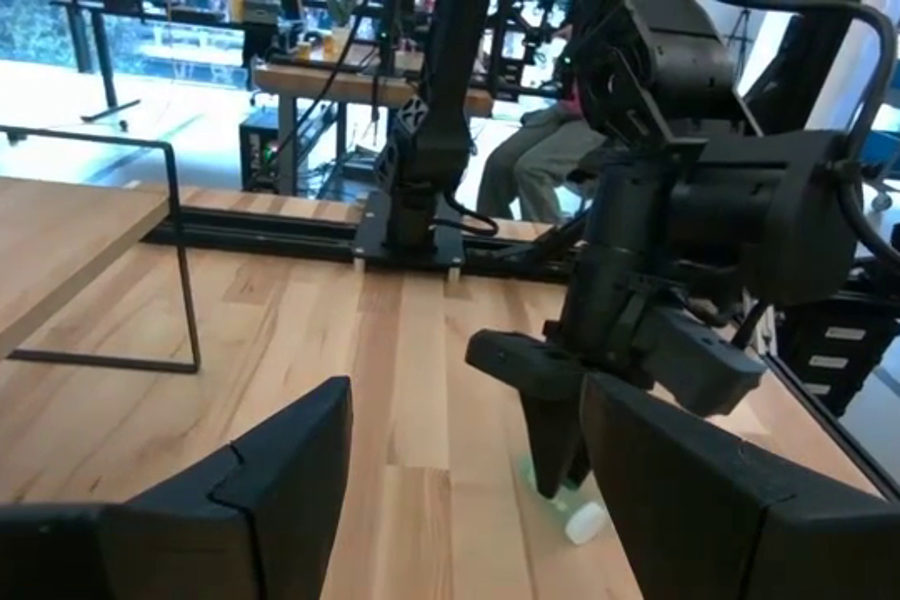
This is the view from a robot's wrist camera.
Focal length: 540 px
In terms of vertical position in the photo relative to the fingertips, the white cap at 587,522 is further down.
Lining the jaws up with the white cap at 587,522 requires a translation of 4 inches to the right and 7 inches down.
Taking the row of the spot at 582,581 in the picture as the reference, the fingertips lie above it.
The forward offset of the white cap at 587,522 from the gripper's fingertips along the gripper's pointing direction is 7 inches.
